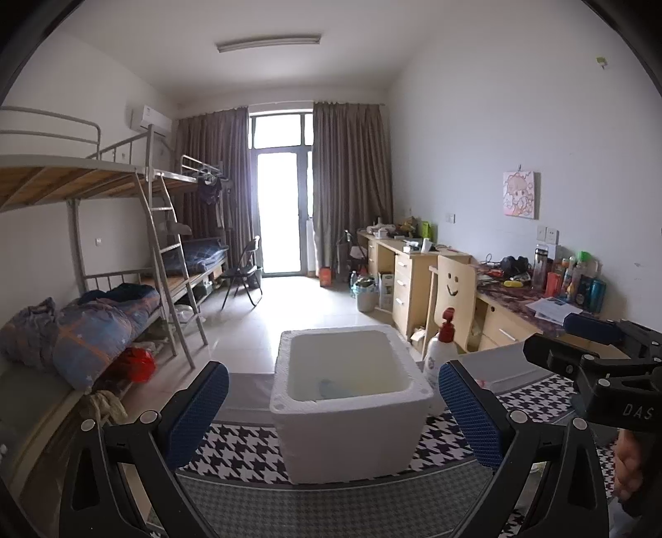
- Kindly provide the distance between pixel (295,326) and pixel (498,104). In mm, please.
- ~2622 mm
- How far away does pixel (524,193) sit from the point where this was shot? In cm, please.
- ~119.3 cm
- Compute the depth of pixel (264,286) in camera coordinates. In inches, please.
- ~140.2 in
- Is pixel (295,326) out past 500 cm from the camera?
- No
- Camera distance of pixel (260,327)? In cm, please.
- ~239.5 cm
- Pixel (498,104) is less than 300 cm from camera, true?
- Yes
